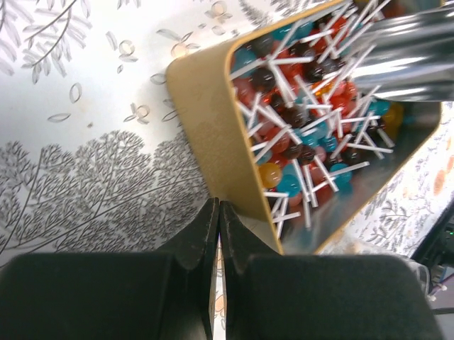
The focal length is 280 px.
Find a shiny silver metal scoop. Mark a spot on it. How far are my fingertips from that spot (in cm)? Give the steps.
Where the fingertips would meet: at (218, 206), depth ≈ 14.9 cm
Shiny silver metal scoop: at (410, 63), depth ≈ 18.1 cm
Forward = object depth - fingertip depth = 18.1 - 14.9 = 3.2 cm
Right of the fingertips ≈ 12.6 cm
Down from the fingertips ≈ -9.0 cm
Straight-line distance = √(forward² + right² + down²) = √(3.2² + 12.6² + (-9.0)²) = 15.8 cm
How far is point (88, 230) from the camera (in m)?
0.13
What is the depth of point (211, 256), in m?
0.07
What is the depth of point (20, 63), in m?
0.10
